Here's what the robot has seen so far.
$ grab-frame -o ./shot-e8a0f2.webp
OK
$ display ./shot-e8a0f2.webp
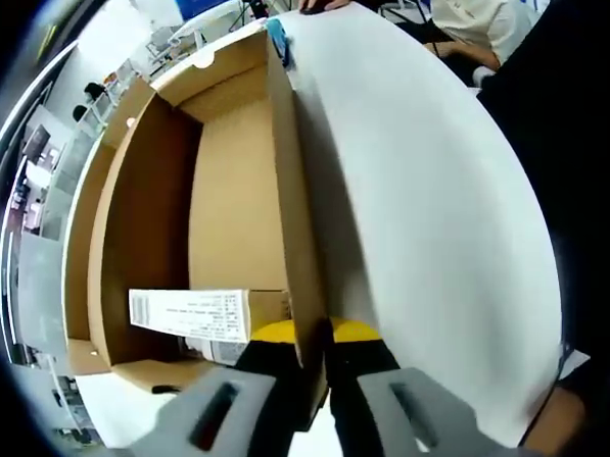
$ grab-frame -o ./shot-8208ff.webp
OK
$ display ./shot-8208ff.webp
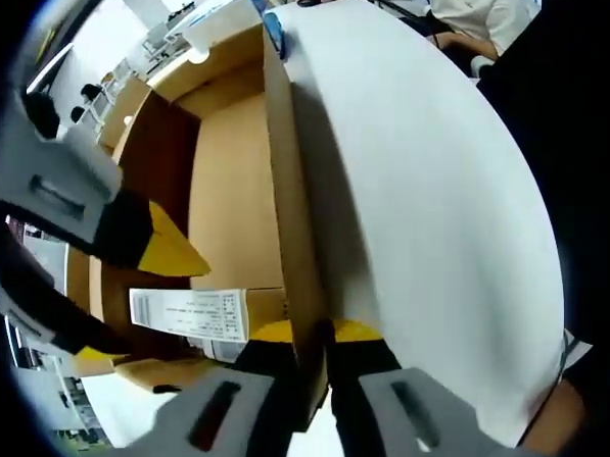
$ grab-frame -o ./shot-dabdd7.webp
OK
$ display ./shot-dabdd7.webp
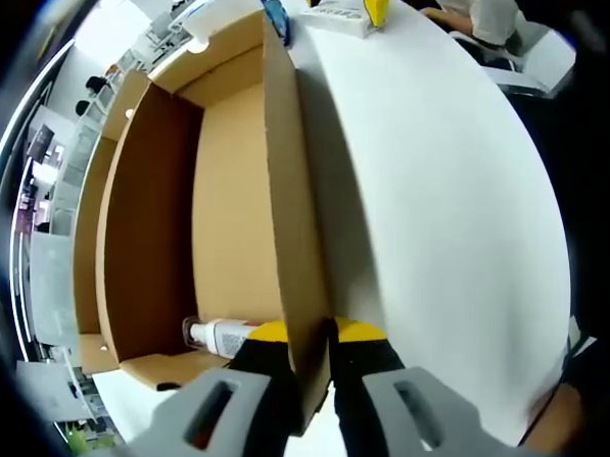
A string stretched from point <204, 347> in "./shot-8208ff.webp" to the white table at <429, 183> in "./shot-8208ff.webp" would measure 0.220 meters.
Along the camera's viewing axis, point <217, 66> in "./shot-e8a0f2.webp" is 0.179 meters out.
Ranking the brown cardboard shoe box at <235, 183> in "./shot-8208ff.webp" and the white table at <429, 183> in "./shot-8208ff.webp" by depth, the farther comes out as the brown cardboard shoe box.
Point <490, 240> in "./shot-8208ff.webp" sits 0.123 meters from the camera.
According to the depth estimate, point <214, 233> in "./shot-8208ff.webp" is 0.190 meters from the camera.
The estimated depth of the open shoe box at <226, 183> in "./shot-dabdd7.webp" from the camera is 0.195 meters.
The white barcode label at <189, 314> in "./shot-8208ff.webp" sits 0.105 meters from the camera.
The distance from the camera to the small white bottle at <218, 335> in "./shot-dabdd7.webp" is 0.138 meters.
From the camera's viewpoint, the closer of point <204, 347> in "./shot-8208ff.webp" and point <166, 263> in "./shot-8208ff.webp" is point <166, 263> in "./shot-8208ff.webp".
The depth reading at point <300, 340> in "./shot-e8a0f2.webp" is 0.082 meters.
